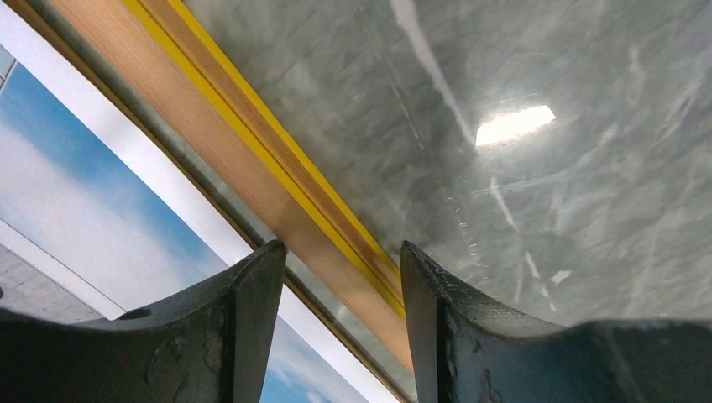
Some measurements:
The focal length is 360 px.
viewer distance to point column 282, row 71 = 11.4 centimetres
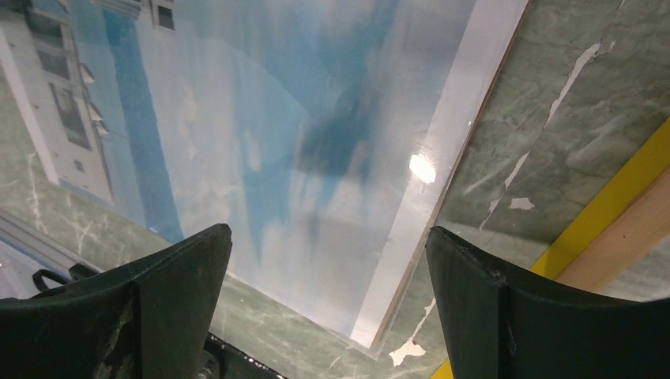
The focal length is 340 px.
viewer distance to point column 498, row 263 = 9.6 centimetres
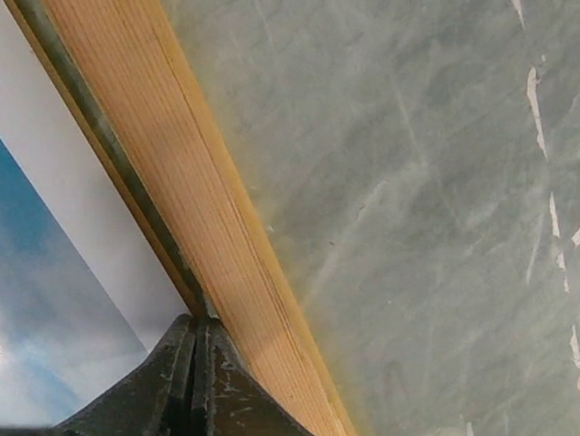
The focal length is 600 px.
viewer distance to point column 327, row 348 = 17.5 centimetres
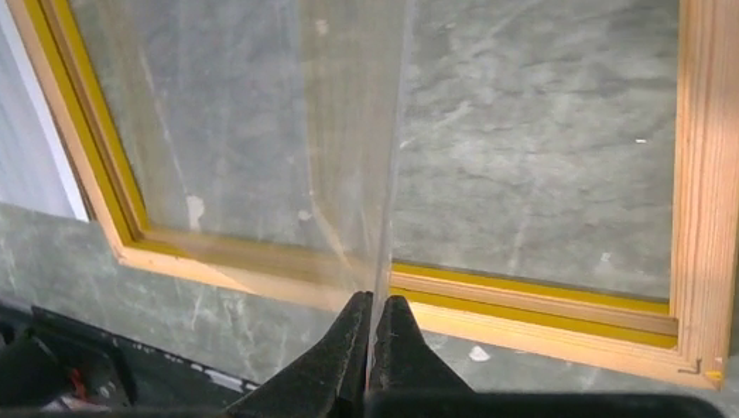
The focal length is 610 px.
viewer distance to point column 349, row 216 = 28.9 centimetres
